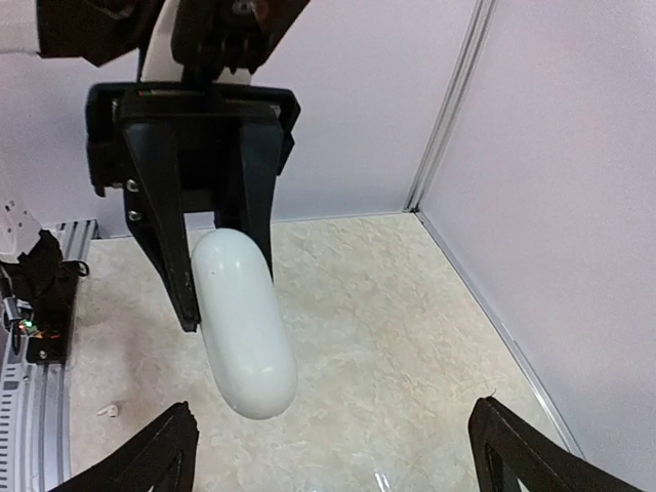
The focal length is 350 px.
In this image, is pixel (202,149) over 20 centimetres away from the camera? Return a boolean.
false
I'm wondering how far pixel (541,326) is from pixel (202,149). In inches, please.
about 23.9 inches
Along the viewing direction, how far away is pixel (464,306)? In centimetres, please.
about 61.7 centimetres
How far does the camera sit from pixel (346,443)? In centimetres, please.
about 40.2 centimetres
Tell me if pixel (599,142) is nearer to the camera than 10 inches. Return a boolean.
false
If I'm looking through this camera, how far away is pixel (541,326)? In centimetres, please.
about 52.8 centimetres
